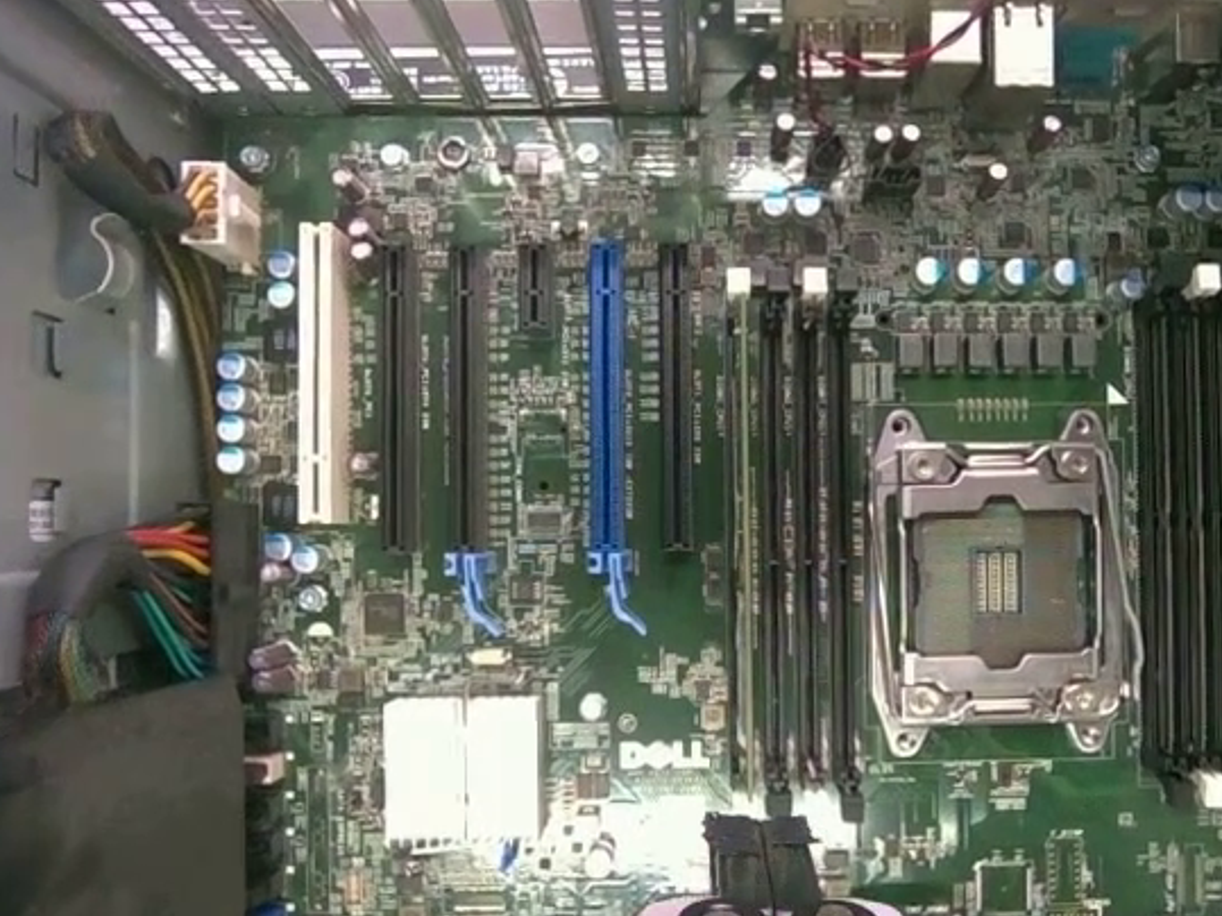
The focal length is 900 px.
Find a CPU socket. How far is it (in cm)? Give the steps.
Location: (998, 583)
Edges: (1000, 445), (1000, 724)
Apparent span = 724 - 445 = 279 px
True span ≈ 8.3 cm
Distance = focal length * true span / apparent span = 900 * 8.3 / 279 = 26.8 cm
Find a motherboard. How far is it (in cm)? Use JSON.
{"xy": [792, 452], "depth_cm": 27.0}
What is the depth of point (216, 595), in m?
0.24
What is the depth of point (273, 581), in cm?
25.6
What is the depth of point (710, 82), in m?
0.27
